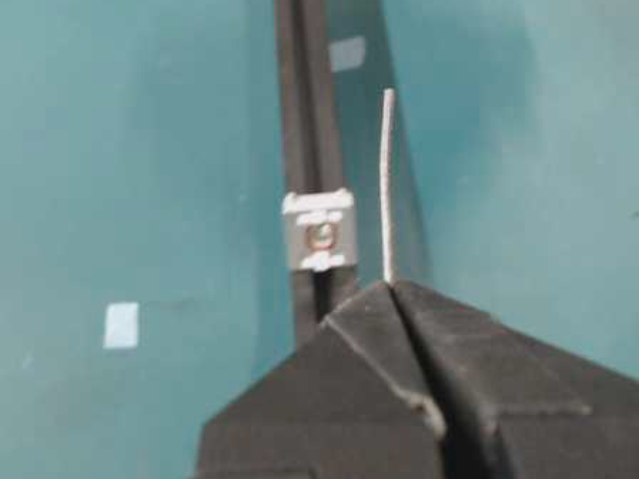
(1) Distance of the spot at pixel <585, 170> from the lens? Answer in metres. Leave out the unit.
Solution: 0.349
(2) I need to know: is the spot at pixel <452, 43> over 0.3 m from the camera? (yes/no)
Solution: Yes
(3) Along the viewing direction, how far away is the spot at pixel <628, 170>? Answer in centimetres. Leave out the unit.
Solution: 34.8
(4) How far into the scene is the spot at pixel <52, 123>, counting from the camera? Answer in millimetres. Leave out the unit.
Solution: 380
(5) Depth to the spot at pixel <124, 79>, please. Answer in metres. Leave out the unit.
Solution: 0.395
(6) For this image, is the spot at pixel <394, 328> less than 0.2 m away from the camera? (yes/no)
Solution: Yes
